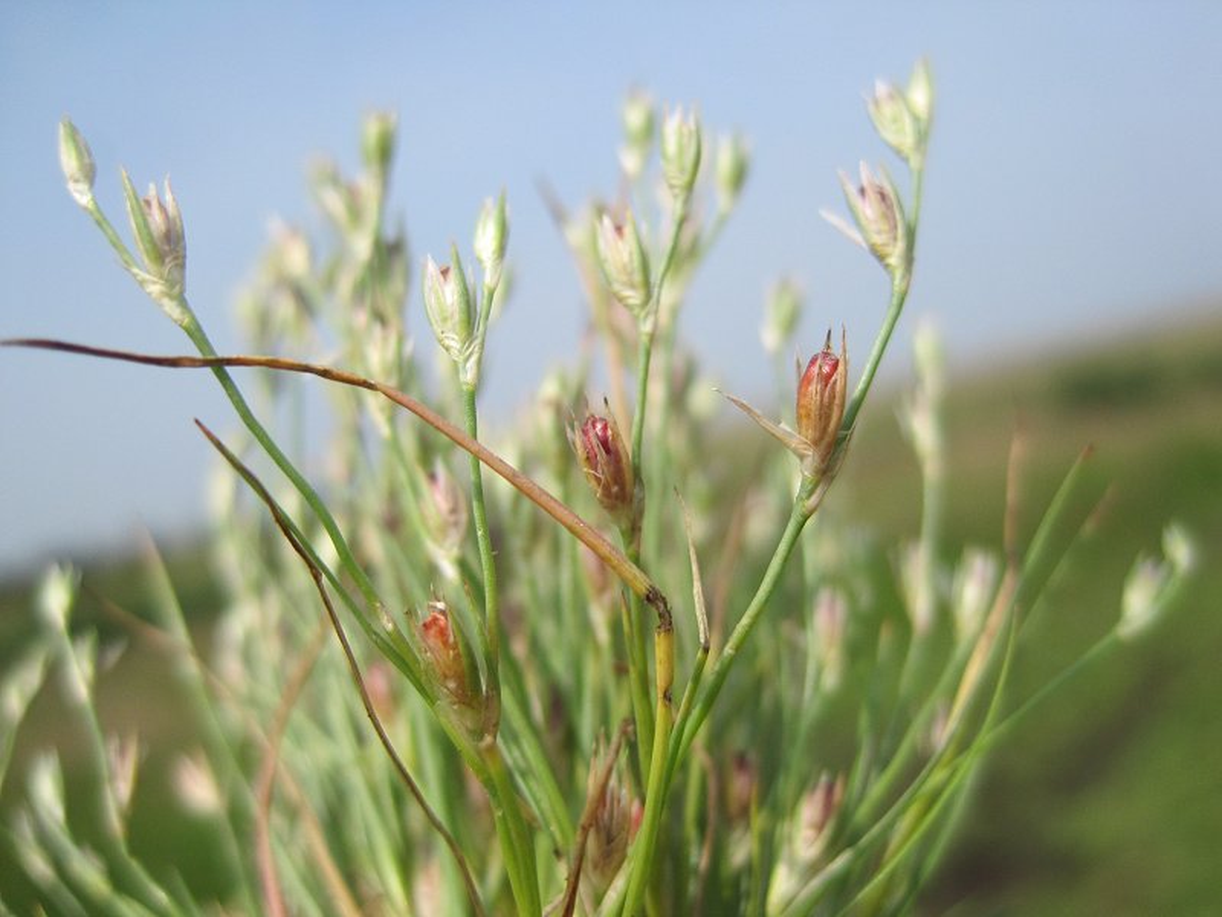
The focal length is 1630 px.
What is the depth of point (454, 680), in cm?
6.3
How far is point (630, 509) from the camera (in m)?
0.069
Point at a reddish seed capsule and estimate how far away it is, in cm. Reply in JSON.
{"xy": [822, 402], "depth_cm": 6.5}
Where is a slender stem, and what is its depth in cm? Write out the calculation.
Pixel: (484, 561)
Opposite edges: (469, 384), (494, 732)
Size in pixels = sqrt((494 - 469)^2 + (732 - 384)^2) = 349 px
Real size: about 1.4 cm
Distance from the camera = focal length * real size / size in pixels = 1630 * 1.4 / 349 = 6.5 cm
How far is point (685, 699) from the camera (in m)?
0.066
